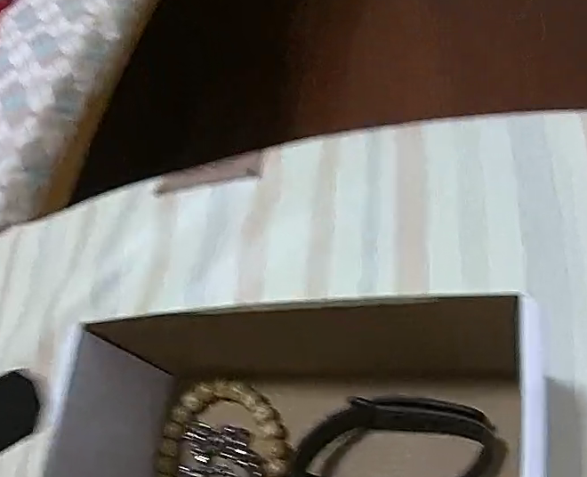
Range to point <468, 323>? 16.4cm
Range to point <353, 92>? 98.7cm
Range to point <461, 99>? 88.2cm
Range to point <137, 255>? 31.8cm
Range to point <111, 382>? 22.1cm
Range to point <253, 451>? 22.1cm
